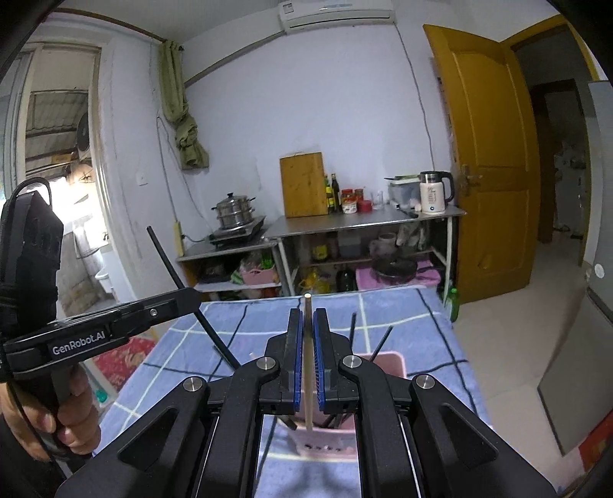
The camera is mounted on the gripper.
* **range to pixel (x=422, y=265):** 1.45m.
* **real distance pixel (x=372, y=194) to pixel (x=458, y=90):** 0.95m.
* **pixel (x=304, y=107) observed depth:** 1.42m.
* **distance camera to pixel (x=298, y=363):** 0.08m.
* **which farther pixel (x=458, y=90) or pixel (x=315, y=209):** Pixel (x=315, y=209).
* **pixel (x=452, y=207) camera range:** 1.19m.
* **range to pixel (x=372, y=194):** 1.54m.
